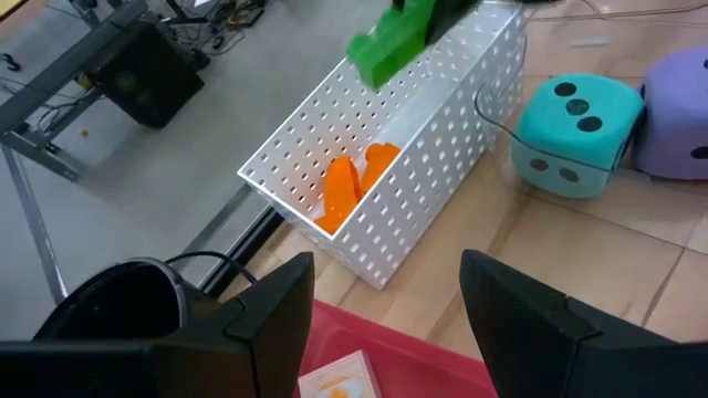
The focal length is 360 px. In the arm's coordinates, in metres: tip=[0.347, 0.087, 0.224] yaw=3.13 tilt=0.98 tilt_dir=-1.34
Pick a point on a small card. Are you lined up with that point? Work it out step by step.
Small card: pixel (337, 376)
Going straight down, the gripper lands at: (467, 375)
Error right in the image ~ -0.107 m
Error up in the image ~ 0.003 m
Image right, in the arm's axes = (cos(yaw), sin(yaw)) = (cos(3.13), sin(3.13)) = (-1.000, 0.012)
Image up, in the arm's axes = (-sin(yaw), cos(yaw)) = (-0.012, -1.000)
Move = error right * image right + error up * image up = -0.107 * (-1.000, 0.012) + 0.003 * (-0.012, -1.000) = (0.107, -0.004) m
Goal = tip + move = (0.347, 0.087) + (0.107, -0.004) = (0.454, 0.083) m
Distance to move = sqrt(0.107**2 + (-0.004)**2) = 0.107 m
Lined up (within 0.02 m)? 0.107 >= 0.02, so no
